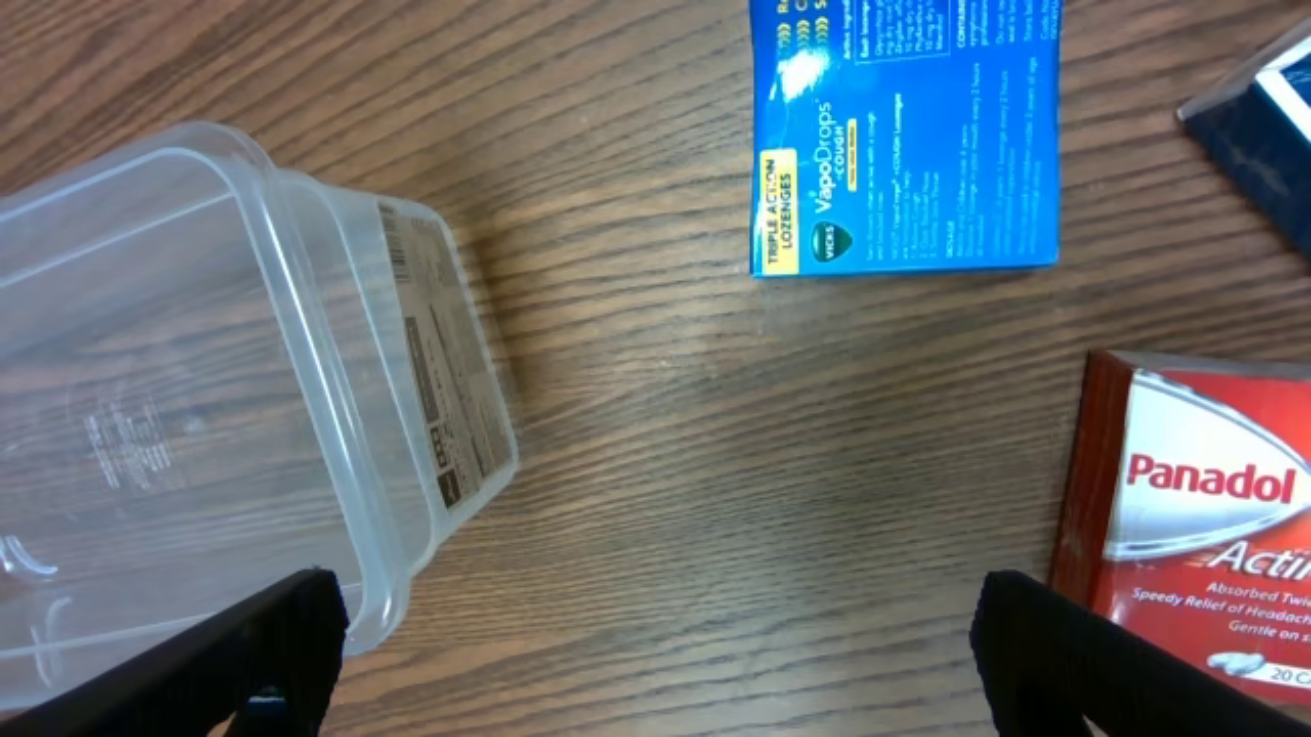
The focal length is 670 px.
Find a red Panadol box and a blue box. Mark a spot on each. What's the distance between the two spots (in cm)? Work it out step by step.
Red Panadol box: at (1180, 561), depth ≈ 17.6 cm
Blue box: at (908, 162), depth ≈ 17.7 cm
Difference in the image plane ≈ 13.0 cm
Depth difference = 17.7 - 17.6 = 0.1 cm
Straight-line distance = √(difference in the image plane² + depth difference²) = √(13.0² + 0.1²) = 13.0 cm
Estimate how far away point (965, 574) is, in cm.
22.1
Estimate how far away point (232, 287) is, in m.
0.274
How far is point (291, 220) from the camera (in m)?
0.153
